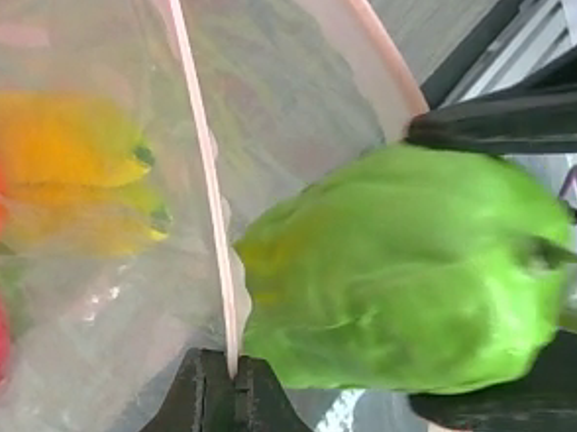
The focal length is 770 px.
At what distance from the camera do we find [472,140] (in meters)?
0.136

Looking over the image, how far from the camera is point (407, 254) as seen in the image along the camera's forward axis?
0.448 ft

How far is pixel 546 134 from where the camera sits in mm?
131

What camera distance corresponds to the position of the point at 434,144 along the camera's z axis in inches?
5.58

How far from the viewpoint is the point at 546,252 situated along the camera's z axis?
13.6 cm

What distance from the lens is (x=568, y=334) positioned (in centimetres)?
15.9

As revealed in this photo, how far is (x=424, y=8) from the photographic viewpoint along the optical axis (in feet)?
2.093

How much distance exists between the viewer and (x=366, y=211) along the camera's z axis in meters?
0.142

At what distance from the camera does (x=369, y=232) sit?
141mm
